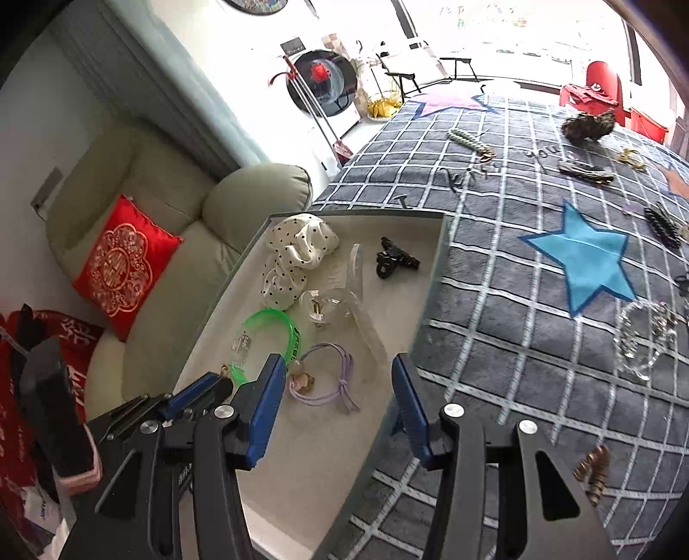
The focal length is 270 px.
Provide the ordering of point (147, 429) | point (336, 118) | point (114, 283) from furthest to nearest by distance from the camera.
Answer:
point (336, 118)
point (114, 283)
point (147, 429)

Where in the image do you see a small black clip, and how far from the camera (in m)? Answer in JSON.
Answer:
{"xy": [394, 260], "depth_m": 0.214}

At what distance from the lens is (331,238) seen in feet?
0.808

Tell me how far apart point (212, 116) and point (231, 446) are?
933 mm

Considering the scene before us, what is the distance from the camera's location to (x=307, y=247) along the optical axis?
0.731 feet

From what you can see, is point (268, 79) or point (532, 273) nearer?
point (532, 273)

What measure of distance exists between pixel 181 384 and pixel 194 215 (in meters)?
0.824

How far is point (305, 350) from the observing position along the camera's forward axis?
0.218m

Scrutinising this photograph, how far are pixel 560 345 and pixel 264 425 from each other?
192mm

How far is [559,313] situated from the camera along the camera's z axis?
0.481 ft

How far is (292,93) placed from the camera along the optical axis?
3.817 ft

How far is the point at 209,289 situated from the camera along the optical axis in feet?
1.681

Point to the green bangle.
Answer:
(276, 331)

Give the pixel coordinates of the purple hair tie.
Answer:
(323, 381)

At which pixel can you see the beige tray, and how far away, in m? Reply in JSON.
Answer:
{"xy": [302, 474], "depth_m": 0.164}

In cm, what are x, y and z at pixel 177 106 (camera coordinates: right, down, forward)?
(-54.4, -63.9, 60.6)

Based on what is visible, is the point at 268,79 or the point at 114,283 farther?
the point at 268,79

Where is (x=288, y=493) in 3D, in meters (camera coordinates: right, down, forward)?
(-0.037, 0.152, 0.158)

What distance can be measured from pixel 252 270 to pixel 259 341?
3.57 inches

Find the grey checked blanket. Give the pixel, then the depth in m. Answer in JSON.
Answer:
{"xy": [495, 267], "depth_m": 0.190}

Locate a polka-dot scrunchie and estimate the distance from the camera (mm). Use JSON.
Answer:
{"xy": [297, 254], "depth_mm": 225}

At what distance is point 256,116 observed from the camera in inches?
32.06

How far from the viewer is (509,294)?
0.173 meters
